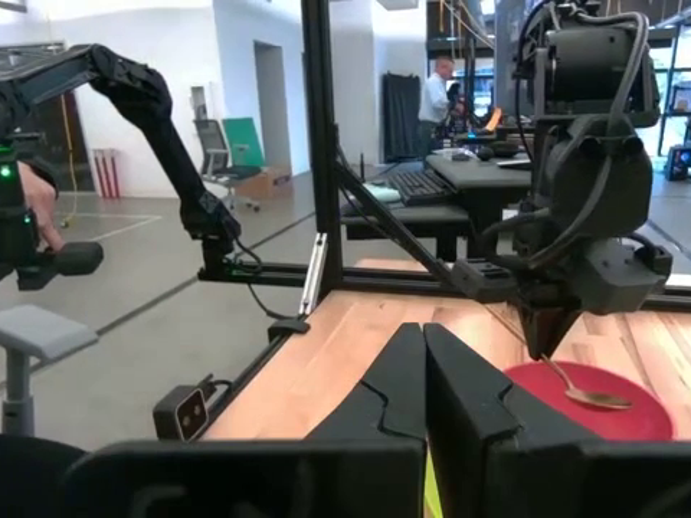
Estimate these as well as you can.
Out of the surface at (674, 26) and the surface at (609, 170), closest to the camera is the surface at (609, 170).
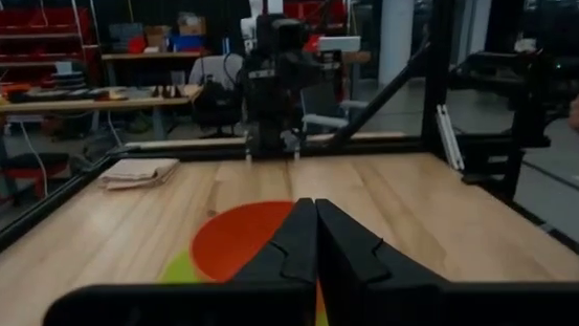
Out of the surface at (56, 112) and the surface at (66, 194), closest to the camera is the surface at (66, 194).
